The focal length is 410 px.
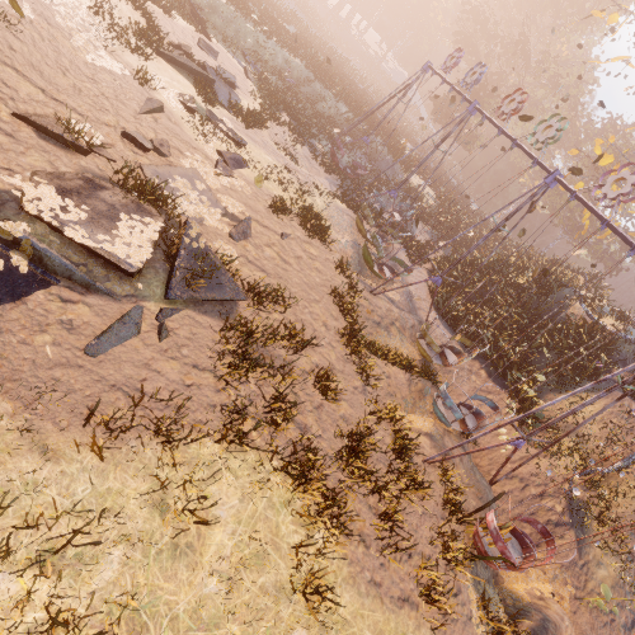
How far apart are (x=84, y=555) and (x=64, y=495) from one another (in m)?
0.65

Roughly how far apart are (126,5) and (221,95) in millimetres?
3728

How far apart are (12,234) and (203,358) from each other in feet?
9.93

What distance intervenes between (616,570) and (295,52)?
3073 centimetres

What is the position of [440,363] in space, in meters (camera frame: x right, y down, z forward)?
(4.09, 1.54, 13.11)

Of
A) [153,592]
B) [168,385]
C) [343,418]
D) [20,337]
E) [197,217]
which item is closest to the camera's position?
[153,592]

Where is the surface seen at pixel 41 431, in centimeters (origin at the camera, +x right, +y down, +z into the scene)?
(-303, 127, 473)

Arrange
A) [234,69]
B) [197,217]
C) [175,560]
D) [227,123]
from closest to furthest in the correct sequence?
[175,560] → [197,217] → [227,123] → [234,69]

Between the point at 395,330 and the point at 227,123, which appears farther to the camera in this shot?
the point at 227,123

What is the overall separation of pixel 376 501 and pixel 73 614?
15.8 ft

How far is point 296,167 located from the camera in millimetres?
16593

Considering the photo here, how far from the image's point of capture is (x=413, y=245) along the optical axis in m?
21.5

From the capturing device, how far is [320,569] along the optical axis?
542 centimetres

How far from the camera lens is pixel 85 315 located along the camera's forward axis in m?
6.04

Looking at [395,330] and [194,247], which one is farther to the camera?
[395,330]

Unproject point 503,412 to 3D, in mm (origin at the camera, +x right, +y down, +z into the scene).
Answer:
(6814, 3458, 14189)

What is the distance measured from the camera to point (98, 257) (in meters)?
6.78

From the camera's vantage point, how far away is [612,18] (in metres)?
20.0

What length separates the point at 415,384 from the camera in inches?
448

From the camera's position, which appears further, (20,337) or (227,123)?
(227,123)

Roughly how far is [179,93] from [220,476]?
12.4 metres

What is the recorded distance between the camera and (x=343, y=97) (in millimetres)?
28572

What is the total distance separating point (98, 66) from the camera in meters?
11.1
